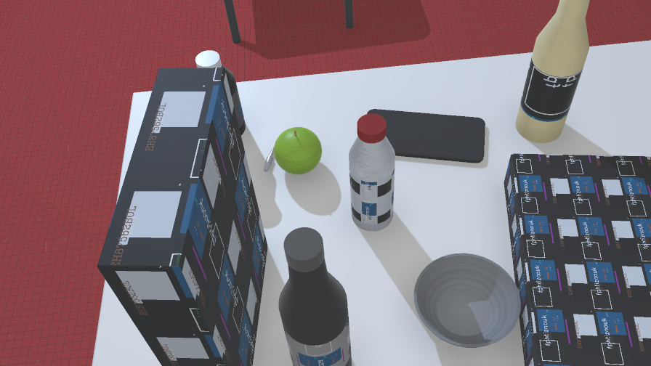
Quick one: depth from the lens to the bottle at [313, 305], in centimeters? Approximately 52.6 centimeters.
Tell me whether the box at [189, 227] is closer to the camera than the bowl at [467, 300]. Yes
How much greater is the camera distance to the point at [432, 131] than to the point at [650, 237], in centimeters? 17.6 centimeters farther.
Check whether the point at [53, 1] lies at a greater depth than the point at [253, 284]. Yes
